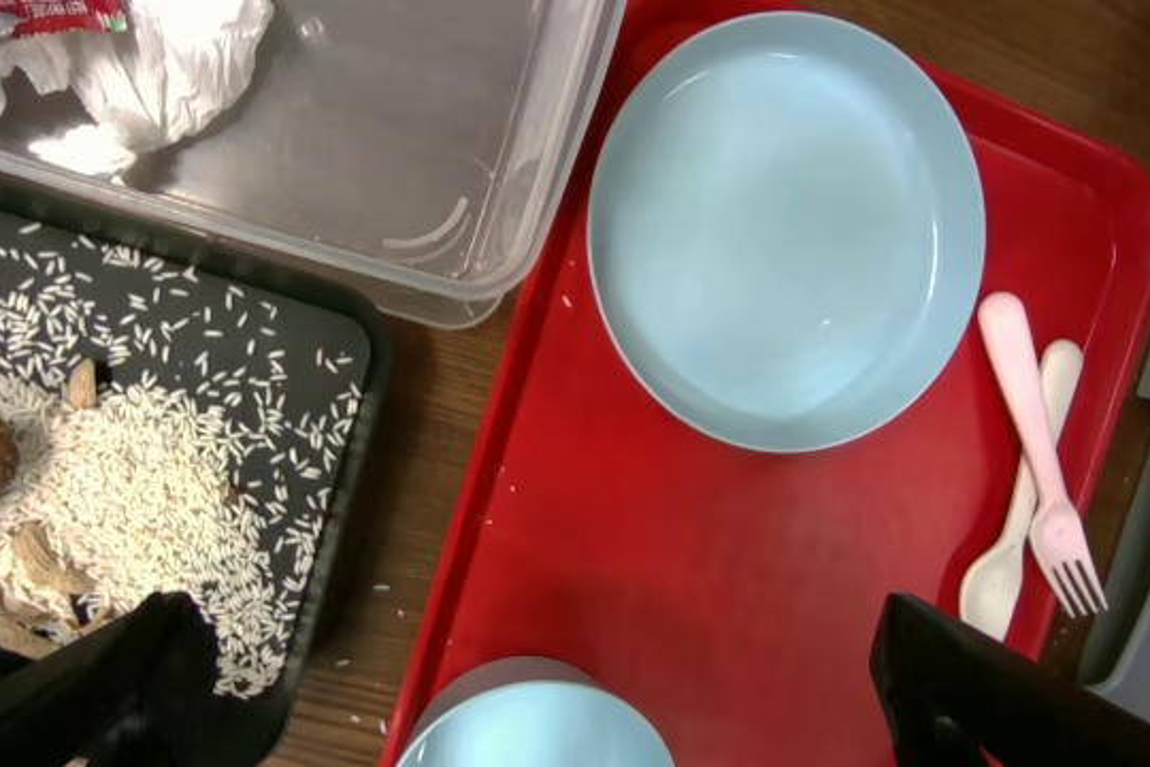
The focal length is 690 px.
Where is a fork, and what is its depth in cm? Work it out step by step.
Position in the image: (1061, 552)
Edges: (990, 294), (1080, 614)
Span in the image = √((1080 − 990)² + (614 − 294)²) = 332 px
Actual span ≈ 16.3 cm
Depth = focal length × actual span ÷ span in the image = 690 × 16.3 ÷ 332 = 33.9 cm
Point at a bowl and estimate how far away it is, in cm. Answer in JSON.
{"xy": [786, 224], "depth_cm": 31.2}
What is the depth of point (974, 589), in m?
0.337
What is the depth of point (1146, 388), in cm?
35.4
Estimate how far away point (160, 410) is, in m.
0.269
